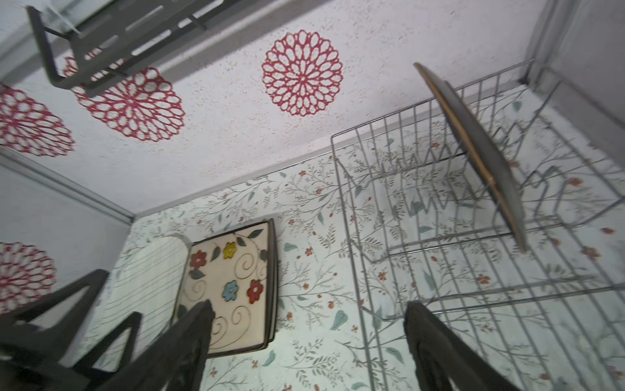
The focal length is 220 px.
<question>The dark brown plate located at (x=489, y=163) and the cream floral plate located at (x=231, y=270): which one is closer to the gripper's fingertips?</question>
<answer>The dark brown plate.</answer>
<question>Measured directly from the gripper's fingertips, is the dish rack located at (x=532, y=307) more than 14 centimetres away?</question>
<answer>Yep.</answer>
